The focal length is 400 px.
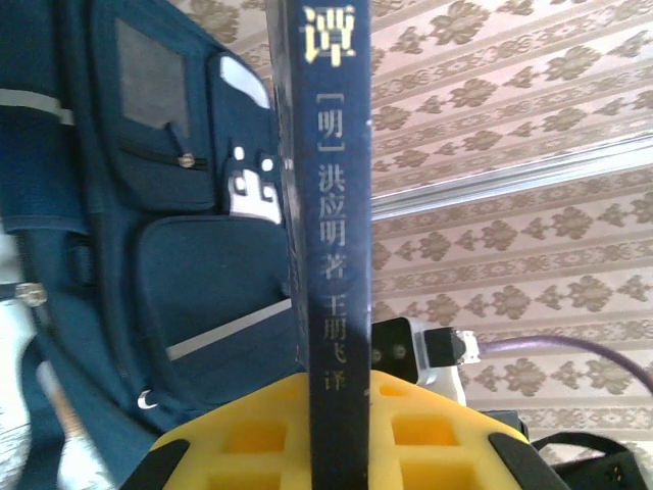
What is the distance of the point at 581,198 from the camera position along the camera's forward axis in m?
0.772

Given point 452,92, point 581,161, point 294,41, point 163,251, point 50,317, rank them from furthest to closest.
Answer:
point 581,161, point 452,92, point 163,251, point 50,317, point 294,41

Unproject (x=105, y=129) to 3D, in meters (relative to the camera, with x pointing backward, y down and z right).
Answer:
(-0.277, -0.082, -0.158)

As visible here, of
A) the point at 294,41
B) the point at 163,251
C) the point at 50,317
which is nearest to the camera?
the point at 294,41

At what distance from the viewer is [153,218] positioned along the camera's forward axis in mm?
303

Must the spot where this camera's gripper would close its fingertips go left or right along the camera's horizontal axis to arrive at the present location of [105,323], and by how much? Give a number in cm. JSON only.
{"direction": "left", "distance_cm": 14.5}

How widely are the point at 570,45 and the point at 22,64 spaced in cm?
60.8

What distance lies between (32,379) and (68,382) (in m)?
0.028

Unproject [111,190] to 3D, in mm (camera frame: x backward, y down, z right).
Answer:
(-272, -38, -151)

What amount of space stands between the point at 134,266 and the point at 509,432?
0.264 m

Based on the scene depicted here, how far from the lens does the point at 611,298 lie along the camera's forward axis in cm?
69.7

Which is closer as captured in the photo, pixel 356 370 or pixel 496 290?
pixel 356 370

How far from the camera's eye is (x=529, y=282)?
0.766 metres

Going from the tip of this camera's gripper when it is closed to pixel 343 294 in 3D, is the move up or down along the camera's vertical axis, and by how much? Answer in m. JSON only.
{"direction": "up", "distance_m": 0.028}

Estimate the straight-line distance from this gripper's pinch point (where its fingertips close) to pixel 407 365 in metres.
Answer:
0.150

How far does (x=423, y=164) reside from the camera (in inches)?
31.90

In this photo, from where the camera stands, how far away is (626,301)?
2.251 ft

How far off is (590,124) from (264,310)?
0.664 m

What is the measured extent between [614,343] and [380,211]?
0.520m

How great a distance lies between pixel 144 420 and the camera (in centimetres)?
26.6

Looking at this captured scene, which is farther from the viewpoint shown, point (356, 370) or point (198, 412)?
point (198, 412)

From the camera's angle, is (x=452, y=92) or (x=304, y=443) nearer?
(x=304, y=443)

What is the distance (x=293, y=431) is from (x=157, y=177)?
29.0cm

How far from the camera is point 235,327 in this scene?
342 mm

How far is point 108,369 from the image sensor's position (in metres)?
0.252

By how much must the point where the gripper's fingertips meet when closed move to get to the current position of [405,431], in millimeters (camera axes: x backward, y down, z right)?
(23, -1, 12)

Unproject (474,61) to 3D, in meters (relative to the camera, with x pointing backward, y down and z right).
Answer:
(-0.553, -0.258, 0.203)
